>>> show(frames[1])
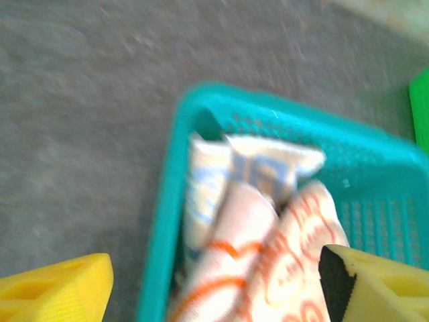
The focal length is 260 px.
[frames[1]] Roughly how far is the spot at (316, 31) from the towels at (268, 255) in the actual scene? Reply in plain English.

The distance is about 0.372 m.

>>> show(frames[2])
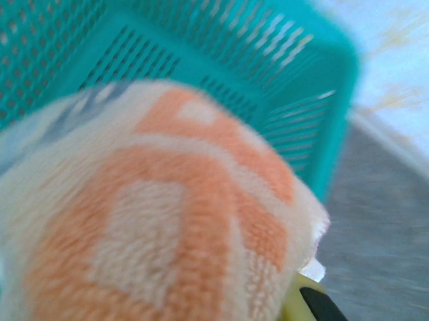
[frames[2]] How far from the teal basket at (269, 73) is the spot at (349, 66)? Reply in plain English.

Approximately 0.080 m.

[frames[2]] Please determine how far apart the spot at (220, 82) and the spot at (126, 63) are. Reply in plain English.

It comes to 0.101 m.

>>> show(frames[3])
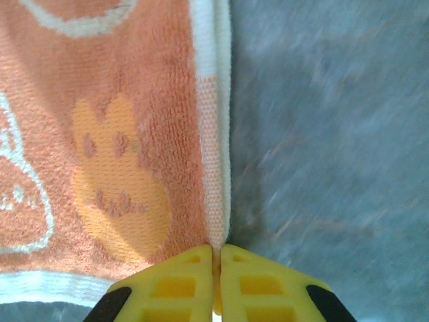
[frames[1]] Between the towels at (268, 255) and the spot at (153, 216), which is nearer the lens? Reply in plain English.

It looks like the towels at (268, 255) is nearer.

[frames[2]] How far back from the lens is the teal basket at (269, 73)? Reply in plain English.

0.277 m or so.

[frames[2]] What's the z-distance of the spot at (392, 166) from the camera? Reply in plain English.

Around 0.356 m.

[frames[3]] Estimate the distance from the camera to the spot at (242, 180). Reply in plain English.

Approximately 0.085 m.

